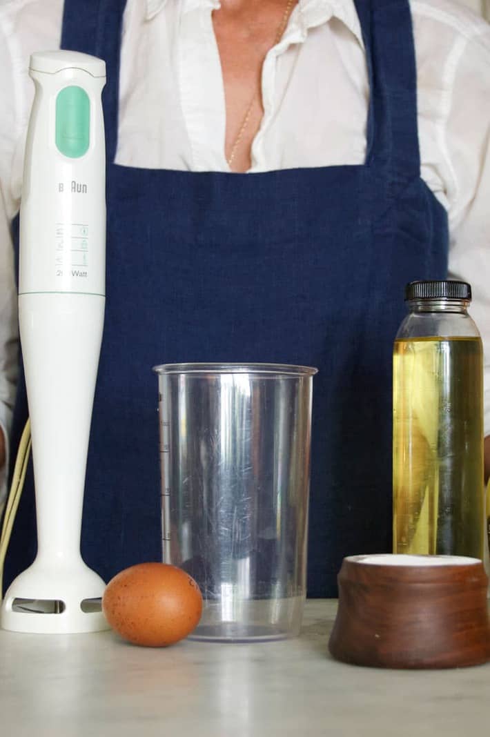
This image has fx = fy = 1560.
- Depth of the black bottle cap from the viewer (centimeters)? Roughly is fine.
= 96
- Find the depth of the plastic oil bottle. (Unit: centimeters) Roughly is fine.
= 95
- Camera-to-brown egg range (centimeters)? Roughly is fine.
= 86
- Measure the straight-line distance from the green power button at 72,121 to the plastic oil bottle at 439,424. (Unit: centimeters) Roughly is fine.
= 29
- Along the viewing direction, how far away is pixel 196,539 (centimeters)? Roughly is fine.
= 89
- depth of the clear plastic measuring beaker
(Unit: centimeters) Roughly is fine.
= 89
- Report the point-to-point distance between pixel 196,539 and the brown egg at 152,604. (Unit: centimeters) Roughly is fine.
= 5
